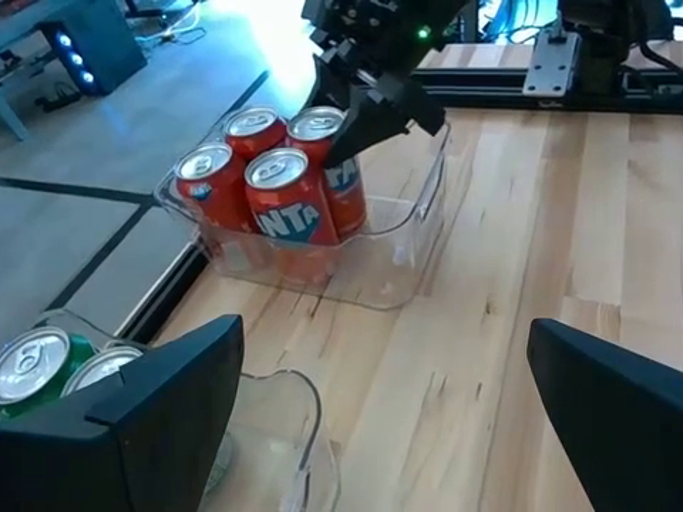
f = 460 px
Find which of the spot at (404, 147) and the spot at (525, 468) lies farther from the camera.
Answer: the spot at (404, 147)
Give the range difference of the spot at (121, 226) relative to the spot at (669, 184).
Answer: 164.8 centimetres
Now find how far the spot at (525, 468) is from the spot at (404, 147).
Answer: 40.2 centimetres
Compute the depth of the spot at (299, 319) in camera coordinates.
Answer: 43.5 centimetres
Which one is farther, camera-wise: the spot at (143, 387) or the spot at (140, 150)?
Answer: the spot at (140, 150)
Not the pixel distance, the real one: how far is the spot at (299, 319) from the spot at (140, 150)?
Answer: 248.0 centimetres
